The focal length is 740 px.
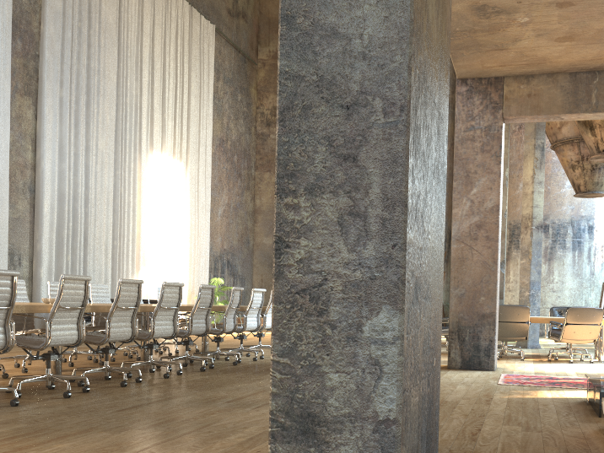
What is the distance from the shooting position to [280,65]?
254 cm

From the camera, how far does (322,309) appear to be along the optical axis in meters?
2.41

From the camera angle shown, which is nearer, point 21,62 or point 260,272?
point 21,62

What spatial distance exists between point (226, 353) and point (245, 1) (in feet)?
58.0

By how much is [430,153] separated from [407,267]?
2.20 feet

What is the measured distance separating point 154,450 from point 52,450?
1.78 feet

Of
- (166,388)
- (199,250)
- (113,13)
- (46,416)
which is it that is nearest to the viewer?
(46,416)

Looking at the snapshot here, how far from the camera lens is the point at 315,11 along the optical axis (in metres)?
2.53

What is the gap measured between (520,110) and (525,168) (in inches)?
245

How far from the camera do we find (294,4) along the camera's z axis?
2.55 meters

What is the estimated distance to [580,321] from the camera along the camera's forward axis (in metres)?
11.3

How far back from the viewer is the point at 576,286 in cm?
2209

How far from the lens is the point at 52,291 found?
29.9 ft

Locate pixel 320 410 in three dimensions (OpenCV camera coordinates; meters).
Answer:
(0.06, 0.60, 2.38)

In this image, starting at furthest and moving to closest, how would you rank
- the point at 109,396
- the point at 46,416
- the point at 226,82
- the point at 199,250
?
the point at 226,82 > the point at 199,250 > the point at 109,396 > the point at 46,416

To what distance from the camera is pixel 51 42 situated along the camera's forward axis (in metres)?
14.7

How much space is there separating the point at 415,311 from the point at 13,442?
272 cm

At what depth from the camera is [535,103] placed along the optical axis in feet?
32.2

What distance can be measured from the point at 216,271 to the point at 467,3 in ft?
51.2

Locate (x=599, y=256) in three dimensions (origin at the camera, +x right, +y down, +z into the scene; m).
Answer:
(8.95, 0.92, 22.30)

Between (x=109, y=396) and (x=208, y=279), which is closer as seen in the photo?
(x=109, y=396)

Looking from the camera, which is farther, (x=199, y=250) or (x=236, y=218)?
(x=236, y=218)

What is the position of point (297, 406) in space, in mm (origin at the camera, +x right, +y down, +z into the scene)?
(-16, 593, 2403)
